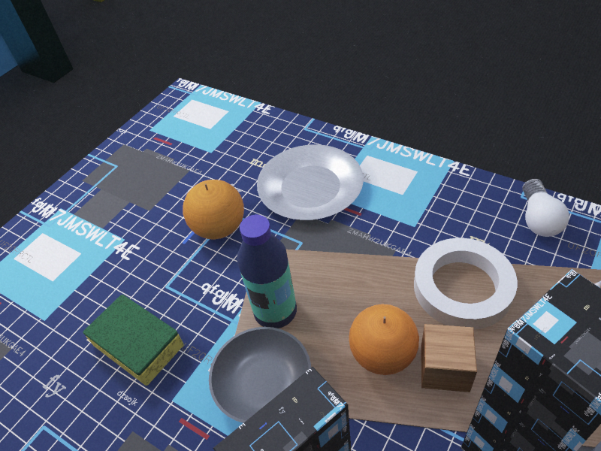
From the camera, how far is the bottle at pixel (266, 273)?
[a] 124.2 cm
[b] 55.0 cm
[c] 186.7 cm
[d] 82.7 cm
[b] 55.0 cm

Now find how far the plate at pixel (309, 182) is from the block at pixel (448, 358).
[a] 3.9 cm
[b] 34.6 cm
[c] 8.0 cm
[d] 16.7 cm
[b] 34.6 cm

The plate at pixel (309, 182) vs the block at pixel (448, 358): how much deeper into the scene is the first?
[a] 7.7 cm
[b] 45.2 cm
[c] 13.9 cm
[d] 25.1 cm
[d] 25.1 cm

